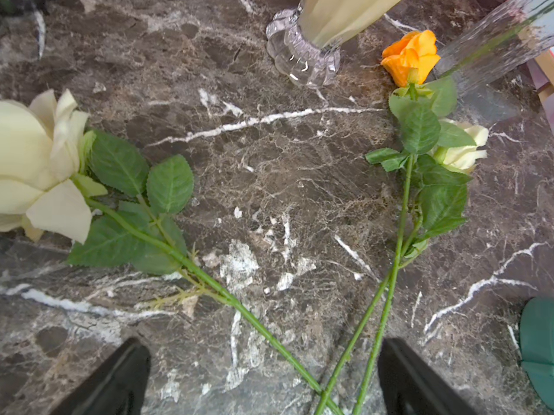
[request] If the robot was trying to centre the cream rose at (3, 159), did its aim overshoot to the right? Return JSON.
[reply] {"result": "yes"}
[request] Would the cream rose at (3, 159) be cut away before the middle if you cropped the photo bit by bit from its right side? Return JSON.
[reply] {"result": "no"}
